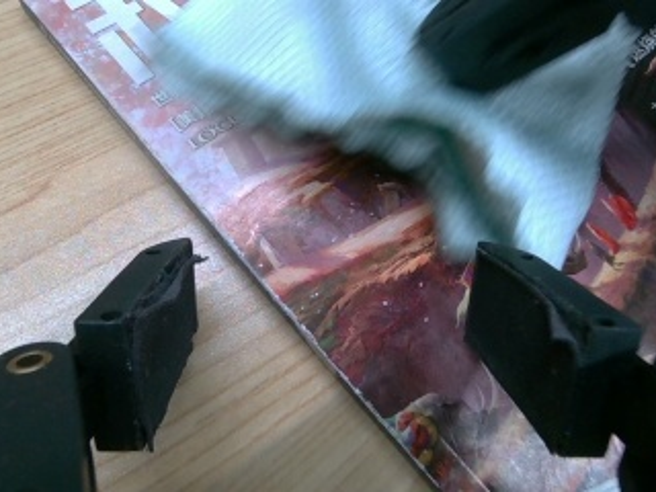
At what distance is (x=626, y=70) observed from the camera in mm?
150

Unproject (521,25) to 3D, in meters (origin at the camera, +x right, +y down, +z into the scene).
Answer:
(0.045, -0.052, 0.109)

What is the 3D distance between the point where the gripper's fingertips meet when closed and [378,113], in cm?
4.5

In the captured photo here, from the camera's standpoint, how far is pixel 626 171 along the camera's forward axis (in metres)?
0.135

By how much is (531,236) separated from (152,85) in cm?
10.8

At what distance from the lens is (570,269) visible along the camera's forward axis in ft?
0.390

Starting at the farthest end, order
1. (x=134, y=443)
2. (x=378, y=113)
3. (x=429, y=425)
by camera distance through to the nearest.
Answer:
1. (x=378, y=113)
2. (x=429, y=425)
3. (x=134, y=443)

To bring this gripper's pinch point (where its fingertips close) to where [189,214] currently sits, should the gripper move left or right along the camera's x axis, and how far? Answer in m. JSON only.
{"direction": "left", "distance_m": 0.036}

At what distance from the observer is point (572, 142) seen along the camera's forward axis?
4.69 inches

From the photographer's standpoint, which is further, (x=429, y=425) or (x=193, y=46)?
(x=193, y=46)

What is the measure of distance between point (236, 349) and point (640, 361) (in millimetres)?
74

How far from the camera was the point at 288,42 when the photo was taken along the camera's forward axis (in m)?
0.120

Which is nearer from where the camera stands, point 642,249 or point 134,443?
point 134,443

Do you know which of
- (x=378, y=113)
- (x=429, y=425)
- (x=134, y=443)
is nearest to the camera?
(x=134, y=443)

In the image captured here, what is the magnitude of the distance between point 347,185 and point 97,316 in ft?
0.244

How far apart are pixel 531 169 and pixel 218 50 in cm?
8.8

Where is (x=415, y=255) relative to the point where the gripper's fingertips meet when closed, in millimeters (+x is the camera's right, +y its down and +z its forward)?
(22, -5, 0)

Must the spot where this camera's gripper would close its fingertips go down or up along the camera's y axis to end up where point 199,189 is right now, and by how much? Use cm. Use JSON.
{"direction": "up", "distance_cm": 2.2}

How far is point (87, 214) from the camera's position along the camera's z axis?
108mm

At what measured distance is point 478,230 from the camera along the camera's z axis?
116 millimetres

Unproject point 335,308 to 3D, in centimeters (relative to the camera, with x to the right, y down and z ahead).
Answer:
(0.1, 1.5, 10.6)

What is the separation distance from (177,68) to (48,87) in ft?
0.125

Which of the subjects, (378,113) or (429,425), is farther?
(378,113)

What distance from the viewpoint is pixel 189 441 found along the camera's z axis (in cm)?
9.2

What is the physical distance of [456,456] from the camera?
98 mm

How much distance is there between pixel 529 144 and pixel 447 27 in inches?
1.45

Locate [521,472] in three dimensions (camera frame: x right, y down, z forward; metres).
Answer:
(0.041, 0.049, 0.099)
